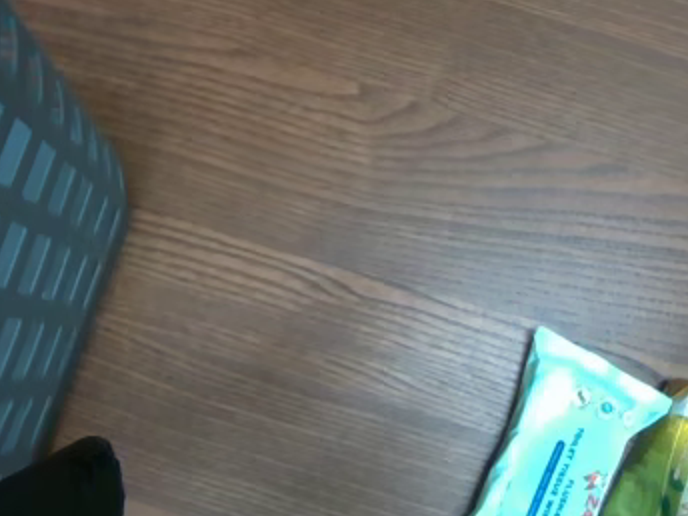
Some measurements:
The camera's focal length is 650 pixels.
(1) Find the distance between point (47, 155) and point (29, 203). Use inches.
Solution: 0.8 inches
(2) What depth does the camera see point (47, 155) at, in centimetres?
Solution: 29.4 centimetres
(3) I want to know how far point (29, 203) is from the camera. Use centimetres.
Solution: 29.3 centimetres
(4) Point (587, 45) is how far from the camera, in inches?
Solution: 16.8 inches
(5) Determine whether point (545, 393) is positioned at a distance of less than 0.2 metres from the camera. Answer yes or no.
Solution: No
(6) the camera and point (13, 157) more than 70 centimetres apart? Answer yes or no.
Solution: No
